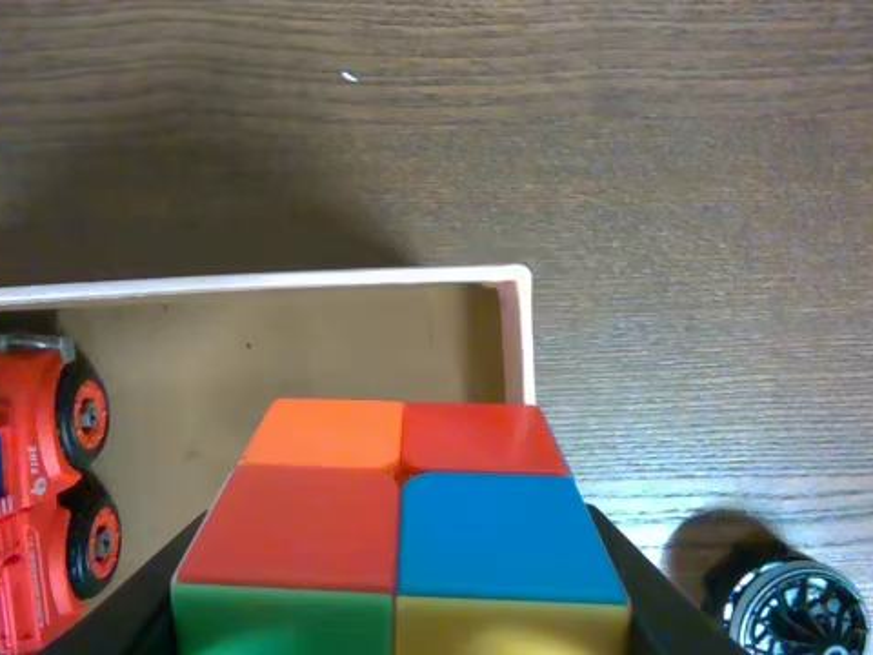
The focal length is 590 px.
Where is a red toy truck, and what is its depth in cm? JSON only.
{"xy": [6, 392], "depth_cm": 16.8}
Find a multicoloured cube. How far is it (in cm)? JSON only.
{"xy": [399, 537], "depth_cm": 7.3}
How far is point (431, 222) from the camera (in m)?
0.214
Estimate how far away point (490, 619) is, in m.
0.066
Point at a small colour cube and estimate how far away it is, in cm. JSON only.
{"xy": [462, 437], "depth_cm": 9.5}
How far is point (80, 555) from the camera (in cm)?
18.4
